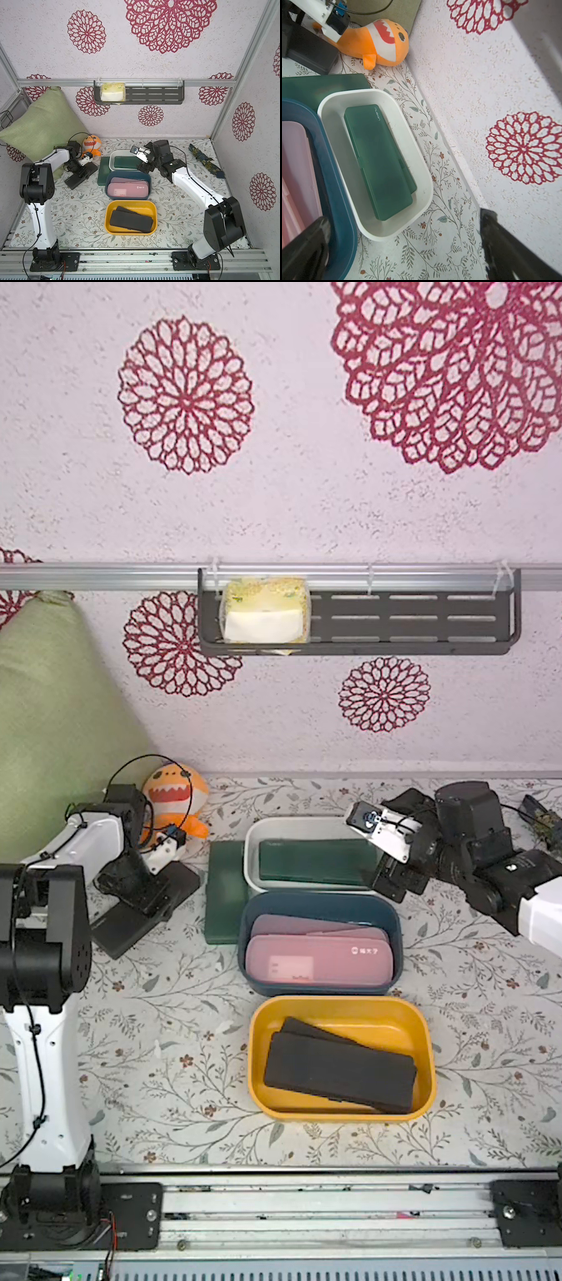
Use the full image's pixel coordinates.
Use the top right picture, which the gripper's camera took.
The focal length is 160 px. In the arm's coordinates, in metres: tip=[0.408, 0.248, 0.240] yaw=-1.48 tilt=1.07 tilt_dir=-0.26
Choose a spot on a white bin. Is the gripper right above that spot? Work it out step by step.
White bin: pixel (332, 104)
Where the gripper would land: (339, 228)
Error right in the picture ≈ -0.055 m
Error up in the picture ≈ 0.184 m
Picture right, in the arm's axes = (cos(yaw), sin(yaw)) = (cos(-1.48), sin(-1.48)) = (0.091, -0.996)
Picture up, in the arm's axes = (-sin(yaw), cos(yaw)) = (0.996, 0.091)
Move = error right × picture right + error up × picture up = -0.055 × (0.091, -0.996) + 0.184 × (0.996, 0.091) = (0.178, 0.072) m
Target = tip + move = (0.408, 0.248) + (0.178, 0.072) = (0.586, 0.320) m
Length of the move = √(0.178² + 0.072²) = 0.192 m
Lined up (within 0.02 m)? 0.192 ≥ 0.02, so no
